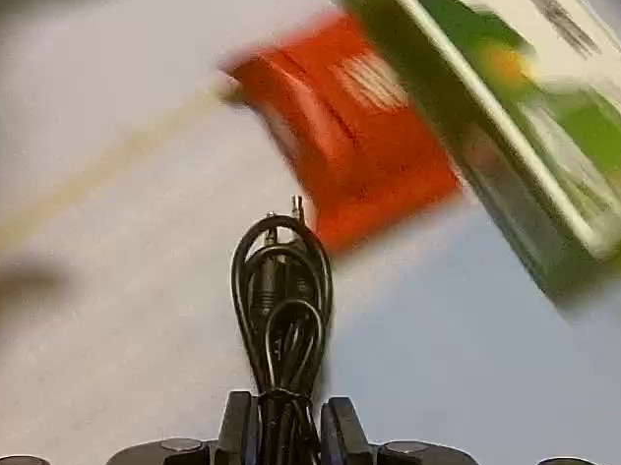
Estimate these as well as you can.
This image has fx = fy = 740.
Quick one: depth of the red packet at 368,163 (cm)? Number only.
18.9

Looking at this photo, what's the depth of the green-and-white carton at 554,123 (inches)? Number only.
7.1

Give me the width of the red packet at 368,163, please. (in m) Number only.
0.036

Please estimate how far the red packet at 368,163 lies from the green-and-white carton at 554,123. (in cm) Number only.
5.0

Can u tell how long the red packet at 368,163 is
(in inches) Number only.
2.3

